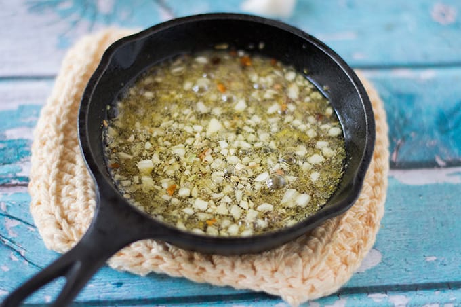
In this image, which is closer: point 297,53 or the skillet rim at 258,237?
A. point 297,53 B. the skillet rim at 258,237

B

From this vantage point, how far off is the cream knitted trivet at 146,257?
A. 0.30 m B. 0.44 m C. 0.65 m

B

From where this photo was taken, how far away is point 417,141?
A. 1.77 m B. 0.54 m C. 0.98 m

B

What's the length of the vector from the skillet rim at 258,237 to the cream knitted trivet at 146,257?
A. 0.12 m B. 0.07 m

B

